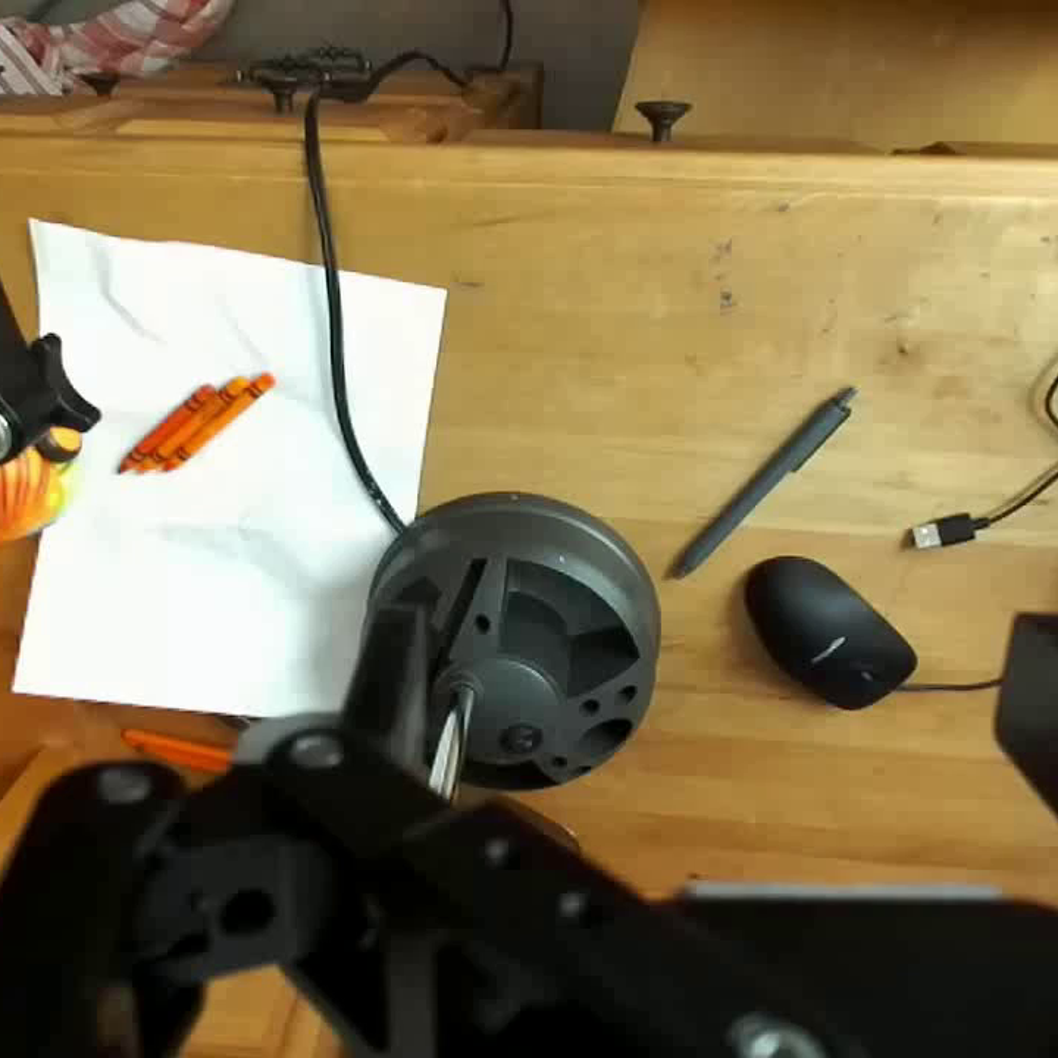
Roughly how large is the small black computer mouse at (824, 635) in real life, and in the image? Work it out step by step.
Physical size ≈ 10.0 cm
Edges: (754, 569), (886, 693)
Size in the image = √((886 − 754)² + (693 − 569)²) = 181 px
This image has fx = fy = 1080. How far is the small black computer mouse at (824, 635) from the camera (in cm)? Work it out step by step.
Depth = focal length × physical size ÷ size in the image = 1080 × 10.0 ÷ 181 = 59.7 cm
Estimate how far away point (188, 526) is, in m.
0.616
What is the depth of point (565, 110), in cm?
117.5
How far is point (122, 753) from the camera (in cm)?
70.0
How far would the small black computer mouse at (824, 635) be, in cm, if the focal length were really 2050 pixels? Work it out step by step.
Depth = focal length × physical size ÷ size in the image = 2050 × 10.0 ÷ 181 = 113.3 cm
